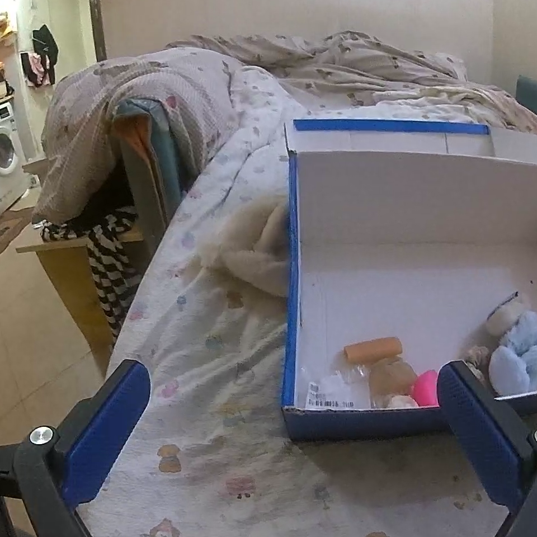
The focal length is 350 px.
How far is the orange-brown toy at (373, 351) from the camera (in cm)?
31.4
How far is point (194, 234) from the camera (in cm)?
45.4
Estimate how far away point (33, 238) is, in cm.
66.8
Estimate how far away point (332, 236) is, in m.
0.381
